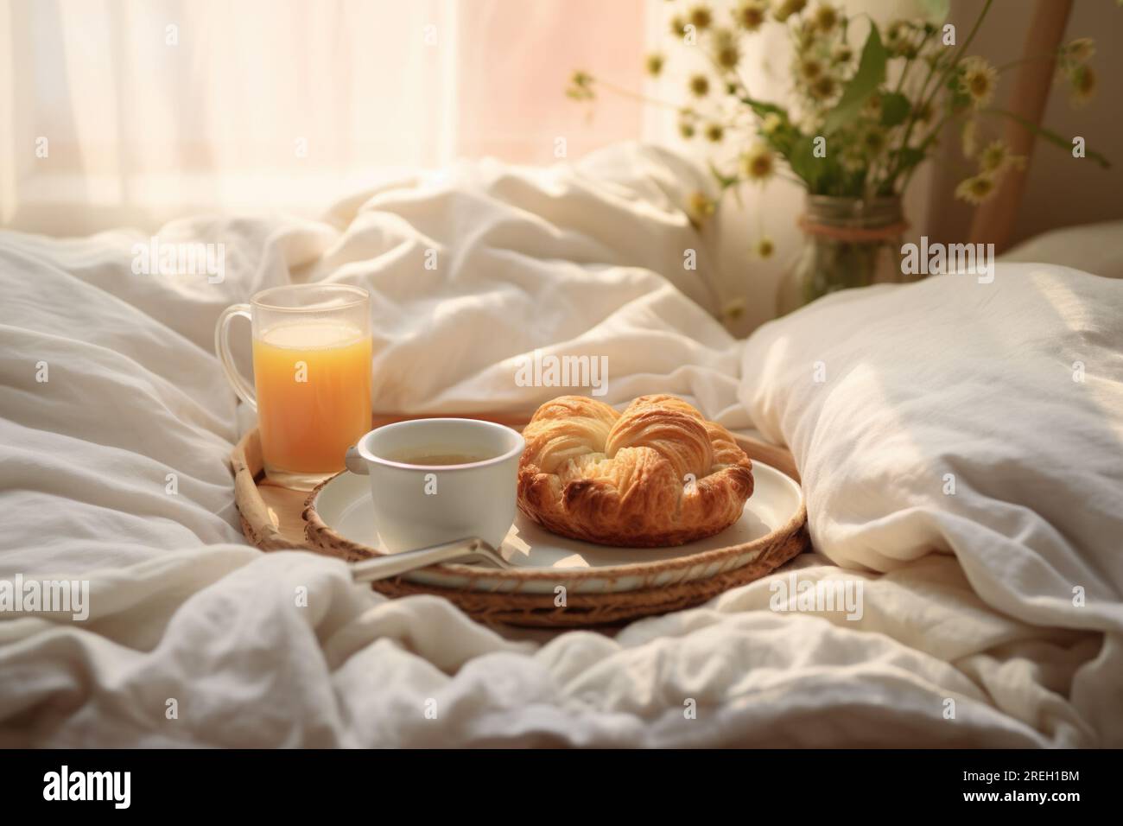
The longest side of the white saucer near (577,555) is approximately 267 mm.
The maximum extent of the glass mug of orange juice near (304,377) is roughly 132 mm.
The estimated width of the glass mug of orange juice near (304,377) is 92 mm.
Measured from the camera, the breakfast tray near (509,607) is 883 mm away.
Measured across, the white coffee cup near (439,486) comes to 95 mm.
